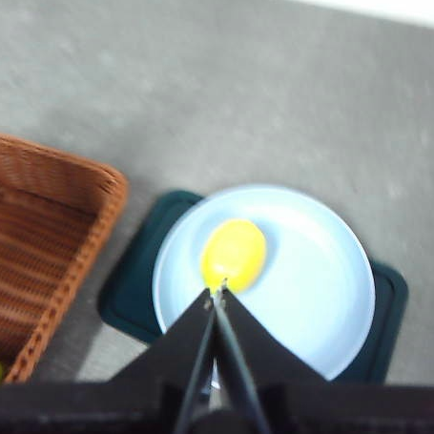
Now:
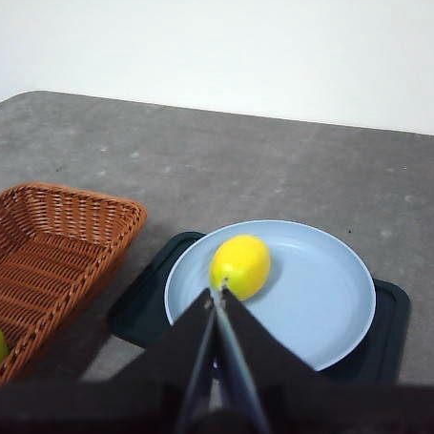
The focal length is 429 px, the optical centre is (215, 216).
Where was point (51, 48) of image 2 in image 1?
out of view
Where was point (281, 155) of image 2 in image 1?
[284, 63]
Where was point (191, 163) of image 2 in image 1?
[175, 76]
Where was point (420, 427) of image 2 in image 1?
on the gripper
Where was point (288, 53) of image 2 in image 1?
out of view
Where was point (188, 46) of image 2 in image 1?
out of view
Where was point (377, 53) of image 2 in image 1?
out of view
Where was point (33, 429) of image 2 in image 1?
on the gripper
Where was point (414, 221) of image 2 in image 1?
[427, 175]
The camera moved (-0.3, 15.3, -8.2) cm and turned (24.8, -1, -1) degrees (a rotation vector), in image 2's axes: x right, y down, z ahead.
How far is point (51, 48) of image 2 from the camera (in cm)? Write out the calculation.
Match in image 1: out of view, so can't triangulate
Estimated depth ~ 92.2 cm
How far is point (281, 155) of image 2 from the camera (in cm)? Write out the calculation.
Match in image 1: (284, 63)
Lens distortion: small
Without the rotation = (284, 63) rotated by (-24.8, 1, 1) degrees = (289, 256)
Shift in y = 256 - 155 = 101 px
Pixels from centre = 256 - 216 = 40 px
Depth = (focal length * move down - pixels from centre * move ahead) / shift = (429 * 15.3 - 40 * (-8.2)) / 101 = (6563.7 - (-328)) / 101 = 6891.7 / 101 = 68.2 cm
